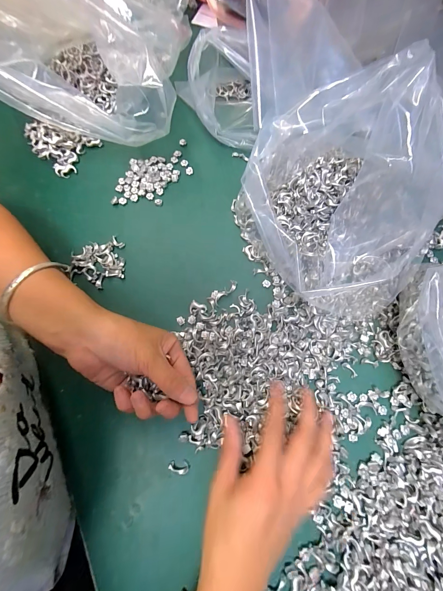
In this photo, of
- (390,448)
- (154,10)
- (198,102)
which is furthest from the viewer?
(154,10)

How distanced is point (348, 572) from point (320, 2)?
0.585 metres

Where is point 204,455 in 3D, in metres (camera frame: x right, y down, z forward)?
(-0.014, 0.154, 0.294)

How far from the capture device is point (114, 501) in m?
0.291

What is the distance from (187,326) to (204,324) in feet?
0.061

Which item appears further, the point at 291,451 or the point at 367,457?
the point at 367,457

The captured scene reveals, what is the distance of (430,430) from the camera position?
280 mm

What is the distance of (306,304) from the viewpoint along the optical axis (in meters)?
0.321

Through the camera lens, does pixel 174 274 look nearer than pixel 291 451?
No

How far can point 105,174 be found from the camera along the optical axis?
374mm

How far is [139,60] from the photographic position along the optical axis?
0.301 metres

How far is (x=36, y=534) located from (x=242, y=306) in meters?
0.237

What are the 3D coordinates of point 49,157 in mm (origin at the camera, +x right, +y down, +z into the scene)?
(-231, -191, 380)

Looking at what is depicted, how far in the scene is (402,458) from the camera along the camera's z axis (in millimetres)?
280

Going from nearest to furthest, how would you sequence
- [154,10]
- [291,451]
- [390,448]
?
[291,451]
[390,448]
[154,10]

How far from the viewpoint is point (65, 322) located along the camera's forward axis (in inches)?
9.72

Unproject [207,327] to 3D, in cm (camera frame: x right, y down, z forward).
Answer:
(-1.3, 3.2, 32.1)

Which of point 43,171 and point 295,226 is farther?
point 43,171

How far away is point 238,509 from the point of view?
0.226 meters

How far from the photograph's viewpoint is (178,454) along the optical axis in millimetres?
296

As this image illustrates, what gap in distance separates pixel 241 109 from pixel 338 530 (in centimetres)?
49.9

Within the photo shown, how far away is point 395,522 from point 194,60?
1.749 ft

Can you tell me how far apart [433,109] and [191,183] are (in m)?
0.278
